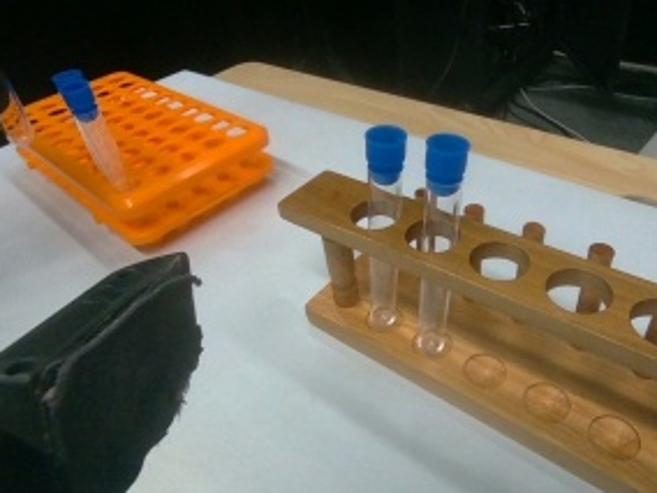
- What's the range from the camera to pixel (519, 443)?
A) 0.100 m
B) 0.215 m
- B
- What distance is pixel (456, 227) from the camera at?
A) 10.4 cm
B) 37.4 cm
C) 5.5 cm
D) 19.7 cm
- D
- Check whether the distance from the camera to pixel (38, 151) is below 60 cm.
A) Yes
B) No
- A
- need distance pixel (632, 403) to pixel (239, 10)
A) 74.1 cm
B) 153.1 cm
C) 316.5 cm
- B
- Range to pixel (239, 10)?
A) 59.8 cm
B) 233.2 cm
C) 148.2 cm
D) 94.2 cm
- C
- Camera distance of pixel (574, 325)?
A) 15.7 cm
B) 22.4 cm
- A
